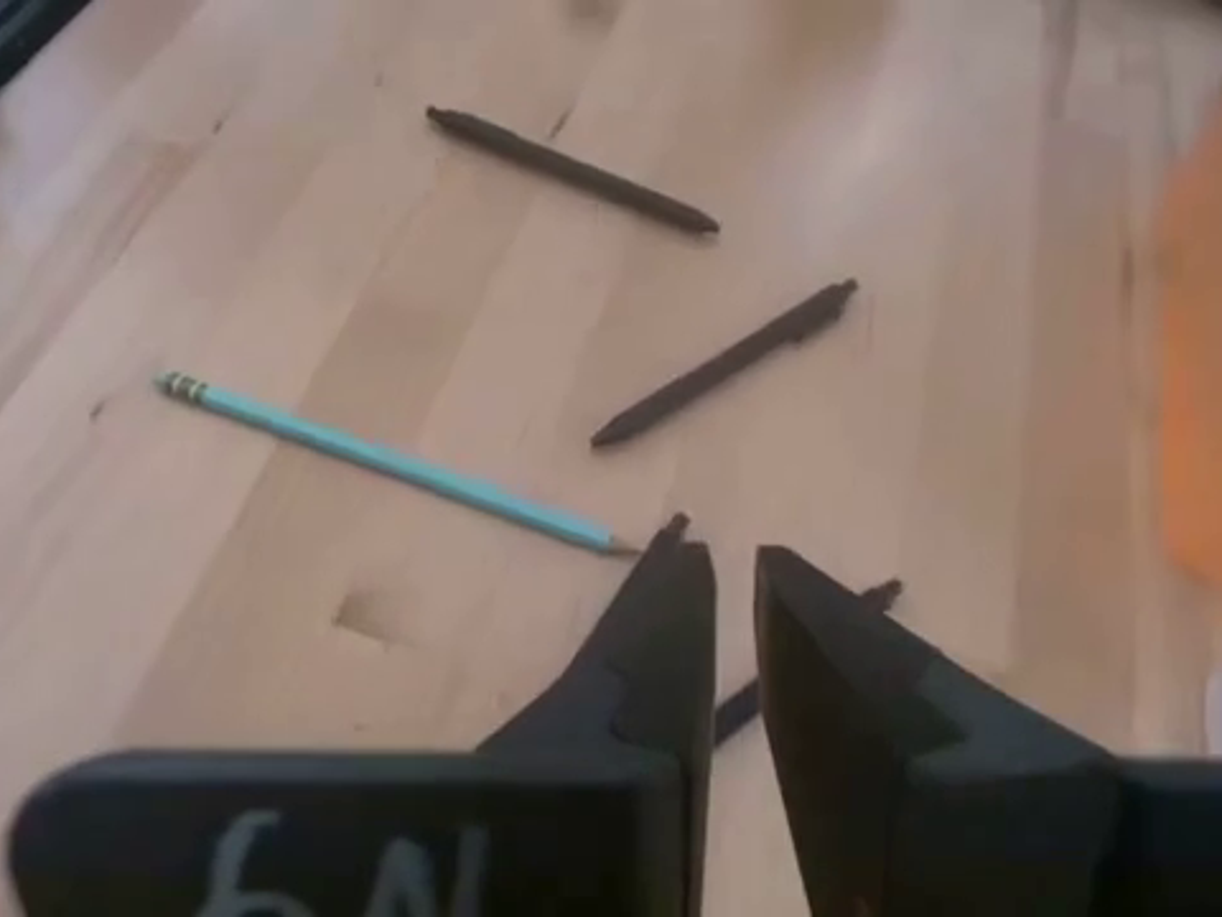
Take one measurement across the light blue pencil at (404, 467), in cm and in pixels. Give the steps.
Real span ≈ 18.6 cm
Edge pixels: (160, 378), (636, 552)
Span in pixels = √((636 − 160)² + (552 − 378)²) = 507 px
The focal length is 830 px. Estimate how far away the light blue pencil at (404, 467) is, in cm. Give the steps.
Distance from the camera = focal length × real span ÷ span in pixels = 830 × 18.6 ÷ 507 = 30.4 cm
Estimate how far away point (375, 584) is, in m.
0.28
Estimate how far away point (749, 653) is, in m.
0.29
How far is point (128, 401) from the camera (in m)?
0.30
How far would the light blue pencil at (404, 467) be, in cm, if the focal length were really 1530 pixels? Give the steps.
Distance from the camera = focal length × real span ÷ span in pixels = 1530 × 18.6 ÷ 507 = 56.1 cm
